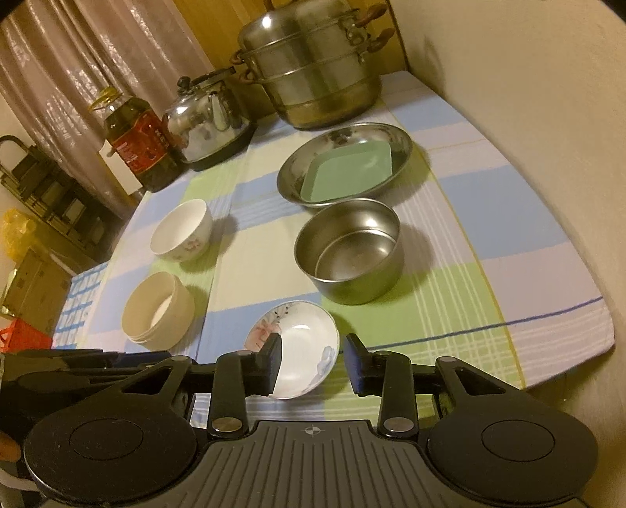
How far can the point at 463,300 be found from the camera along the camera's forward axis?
25.4 centimetres

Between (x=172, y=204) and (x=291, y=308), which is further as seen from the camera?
(x=172, y=204)

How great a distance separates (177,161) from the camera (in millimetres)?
745

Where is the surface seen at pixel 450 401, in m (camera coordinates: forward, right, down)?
(0.065, 0.036, 0.035)

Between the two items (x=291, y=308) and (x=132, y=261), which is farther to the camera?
(x=132, y=261)

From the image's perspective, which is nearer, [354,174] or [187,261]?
[354,174]

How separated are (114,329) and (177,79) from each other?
1.568m

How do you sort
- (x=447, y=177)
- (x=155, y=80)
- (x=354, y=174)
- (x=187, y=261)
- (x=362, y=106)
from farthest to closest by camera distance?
(x=155, y=80) → (x=362, y=106) → (x=187, y=261) → (x=354, y=174) → (x=447, y=177)

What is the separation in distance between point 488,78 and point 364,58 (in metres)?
0.265

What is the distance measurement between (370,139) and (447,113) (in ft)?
0.582

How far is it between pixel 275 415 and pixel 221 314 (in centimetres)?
16.3

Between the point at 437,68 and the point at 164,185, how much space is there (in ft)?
2.518

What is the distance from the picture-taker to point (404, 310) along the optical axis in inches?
10.78

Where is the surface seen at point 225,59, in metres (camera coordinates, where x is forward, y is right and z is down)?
(0.623, -0.237, -0.579)

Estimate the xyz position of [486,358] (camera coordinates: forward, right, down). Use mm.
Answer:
(212, 150, 76)

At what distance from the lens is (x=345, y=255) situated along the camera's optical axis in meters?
0.343

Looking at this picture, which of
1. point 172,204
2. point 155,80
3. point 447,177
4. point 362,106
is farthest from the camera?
point 155,80

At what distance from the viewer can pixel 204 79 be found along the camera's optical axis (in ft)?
2.105

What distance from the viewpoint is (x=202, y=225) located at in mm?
426

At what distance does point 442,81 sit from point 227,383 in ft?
2.161

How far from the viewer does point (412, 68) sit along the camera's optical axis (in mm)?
630

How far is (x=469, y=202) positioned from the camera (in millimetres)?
319

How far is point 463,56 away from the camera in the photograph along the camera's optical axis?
334 mm
